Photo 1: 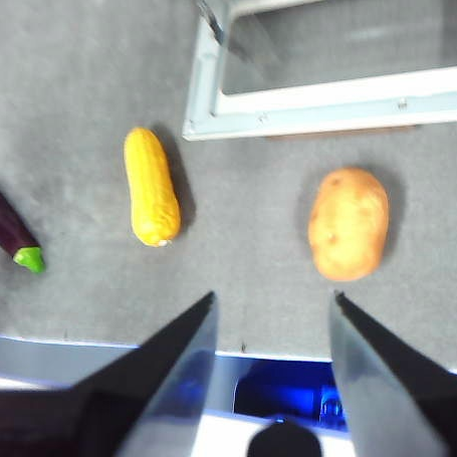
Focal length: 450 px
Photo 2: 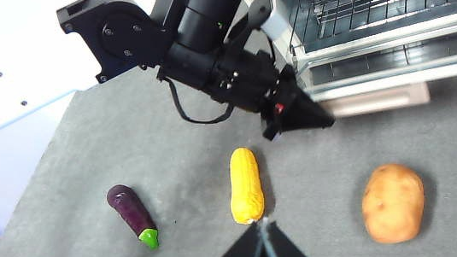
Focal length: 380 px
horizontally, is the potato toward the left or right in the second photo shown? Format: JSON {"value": "right"}
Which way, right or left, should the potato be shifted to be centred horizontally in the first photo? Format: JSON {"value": "left"}
